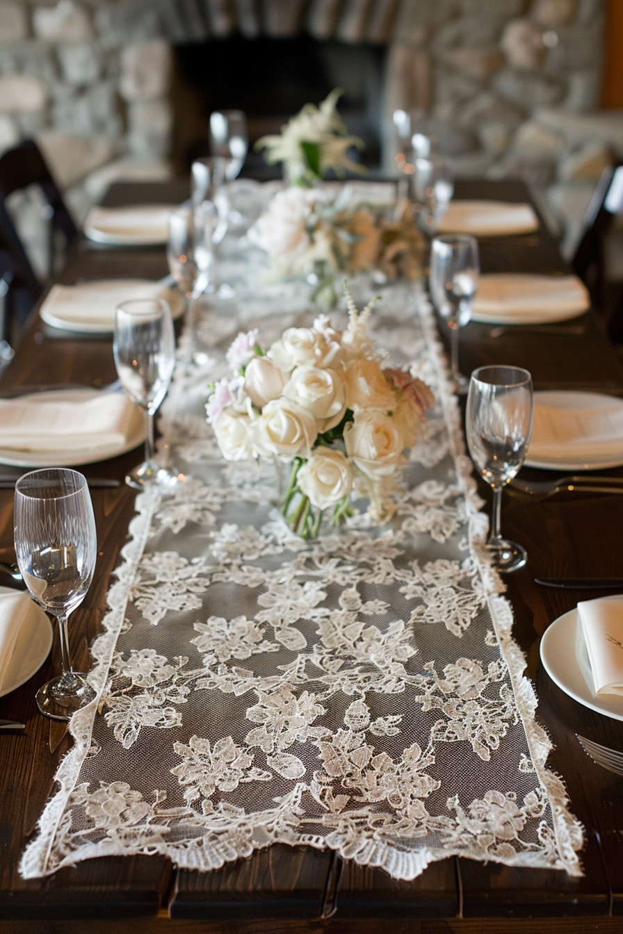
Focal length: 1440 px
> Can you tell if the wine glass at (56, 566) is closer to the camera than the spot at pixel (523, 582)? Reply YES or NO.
YES.
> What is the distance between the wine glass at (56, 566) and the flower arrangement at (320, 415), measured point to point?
About 31cm.
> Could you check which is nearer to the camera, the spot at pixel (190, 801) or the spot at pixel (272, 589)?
The spot at pixel (190, 801).
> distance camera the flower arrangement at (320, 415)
About 143cm.
